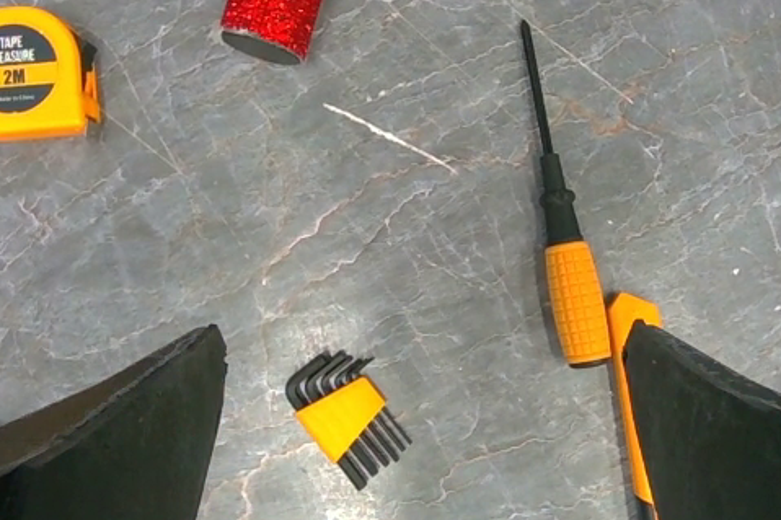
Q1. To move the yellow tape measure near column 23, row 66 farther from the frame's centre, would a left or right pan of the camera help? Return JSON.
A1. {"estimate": "right"}

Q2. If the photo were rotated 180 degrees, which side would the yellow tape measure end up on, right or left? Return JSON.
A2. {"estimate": "right"}

